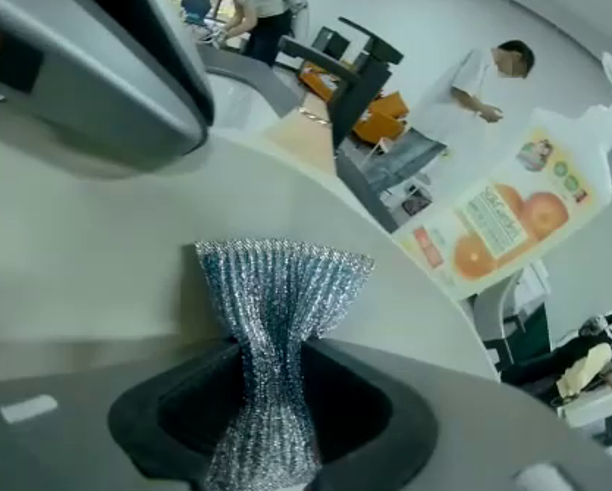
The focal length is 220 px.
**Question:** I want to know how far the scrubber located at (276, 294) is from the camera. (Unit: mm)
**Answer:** 102

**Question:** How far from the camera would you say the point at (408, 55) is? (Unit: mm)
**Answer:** 2176

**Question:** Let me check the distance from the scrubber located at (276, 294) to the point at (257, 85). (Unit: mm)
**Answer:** 485

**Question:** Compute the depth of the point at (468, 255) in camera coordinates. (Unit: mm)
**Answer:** 176

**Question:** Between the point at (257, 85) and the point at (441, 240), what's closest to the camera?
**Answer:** point at (441, 240)

